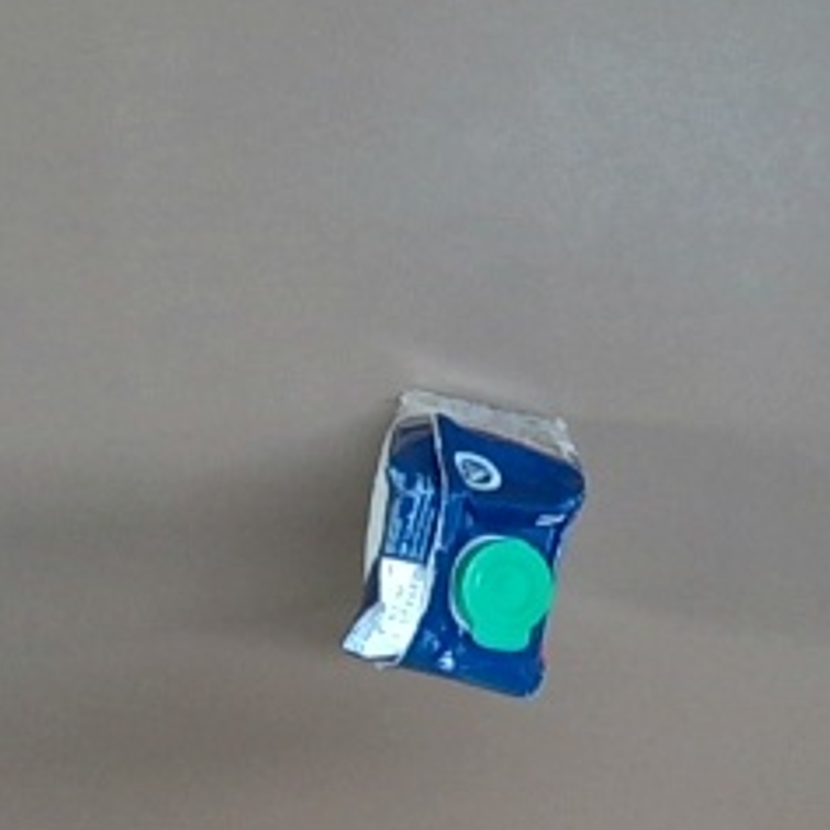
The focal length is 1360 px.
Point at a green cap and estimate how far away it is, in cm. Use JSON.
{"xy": [502, 583], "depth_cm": 43.2}
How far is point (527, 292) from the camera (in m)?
0.609
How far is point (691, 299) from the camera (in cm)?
60.8
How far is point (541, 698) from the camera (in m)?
0.648
